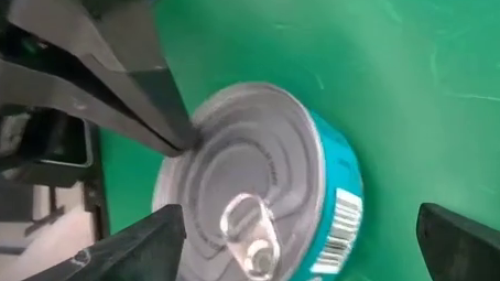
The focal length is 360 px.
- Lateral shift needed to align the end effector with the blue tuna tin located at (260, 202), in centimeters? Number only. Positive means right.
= -1.6
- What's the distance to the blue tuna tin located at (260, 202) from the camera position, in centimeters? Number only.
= 13.1
